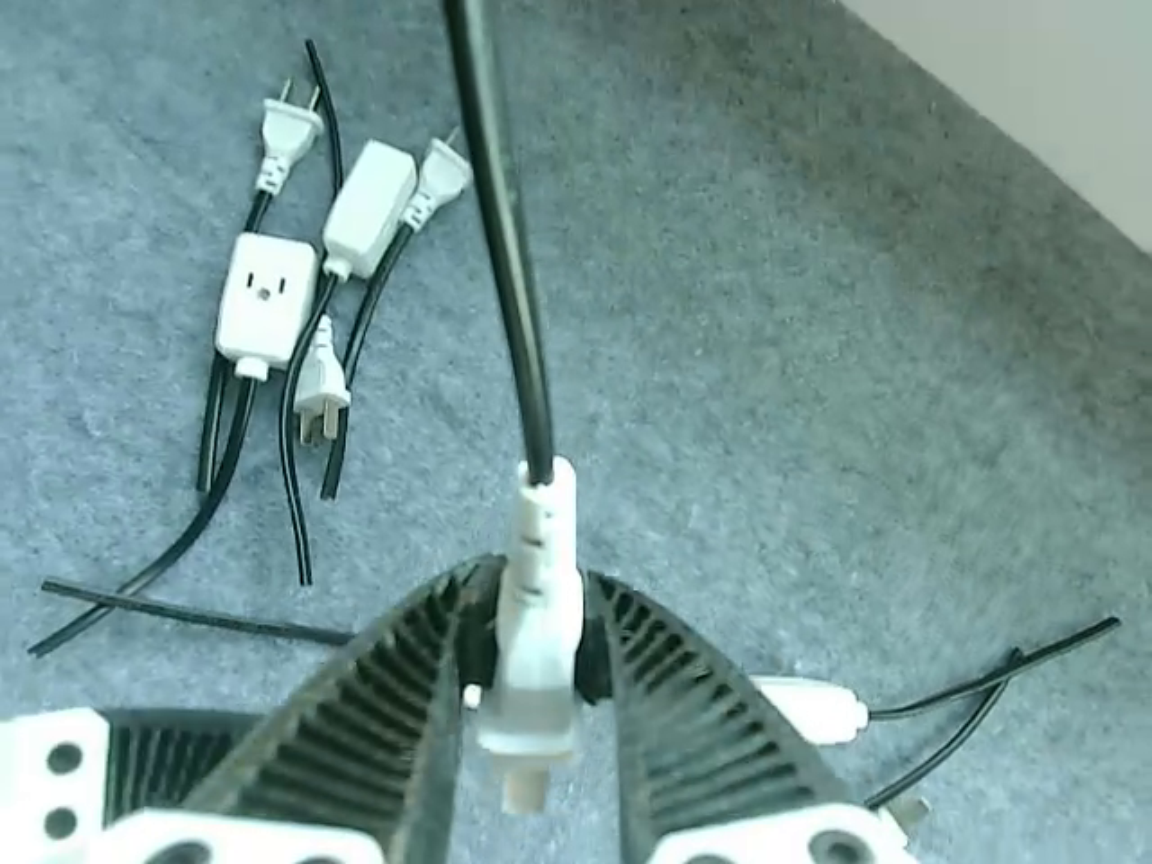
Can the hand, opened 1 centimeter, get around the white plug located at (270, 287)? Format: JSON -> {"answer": false}
